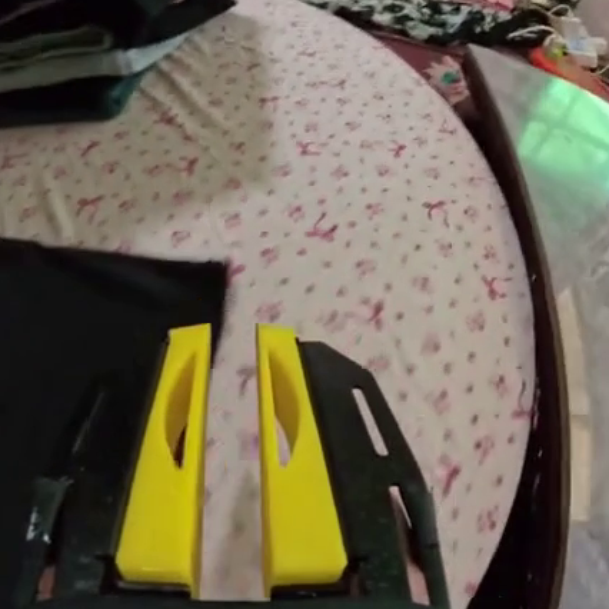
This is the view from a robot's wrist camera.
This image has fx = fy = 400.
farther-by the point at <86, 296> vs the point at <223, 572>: 6.9 centimetres
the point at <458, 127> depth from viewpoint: 43.1 centimetres
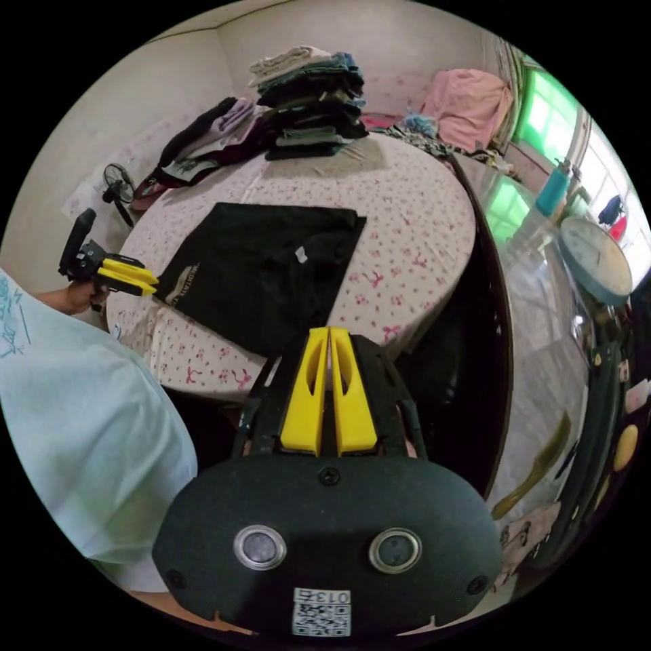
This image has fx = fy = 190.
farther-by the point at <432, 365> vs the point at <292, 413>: 51.2 centimetres
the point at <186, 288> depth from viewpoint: 28.9 centimetres
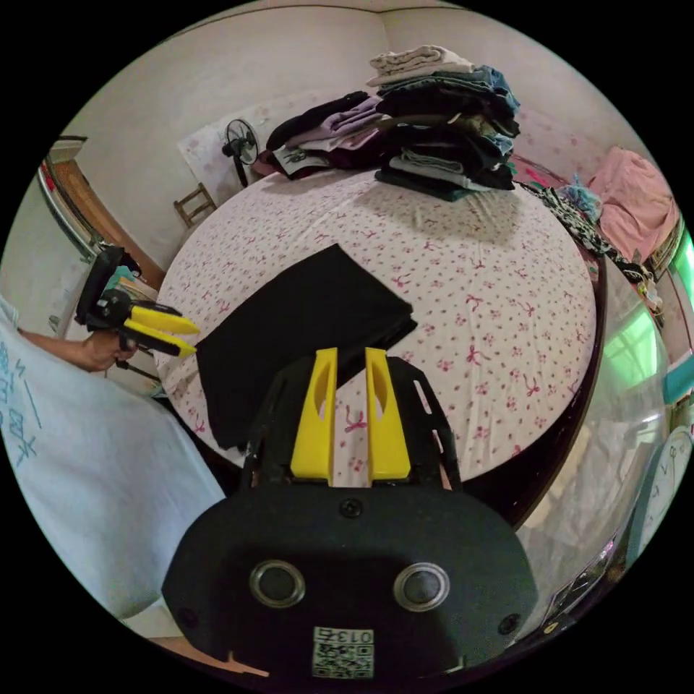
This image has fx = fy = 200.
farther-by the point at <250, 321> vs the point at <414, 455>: 23.4 centimetres
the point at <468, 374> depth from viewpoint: 21.3 centimetres
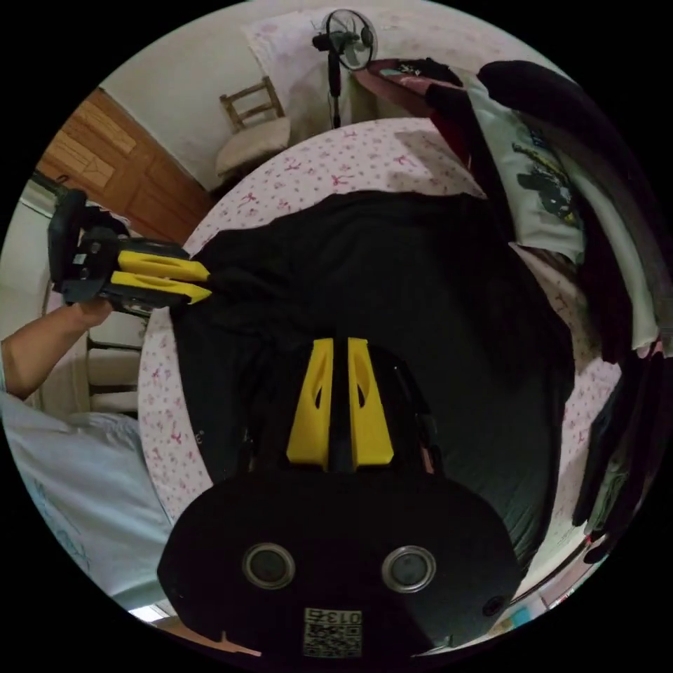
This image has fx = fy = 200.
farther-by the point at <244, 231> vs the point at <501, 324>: 5.6 centimetres
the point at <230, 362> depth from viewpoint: 18.2 centimetres
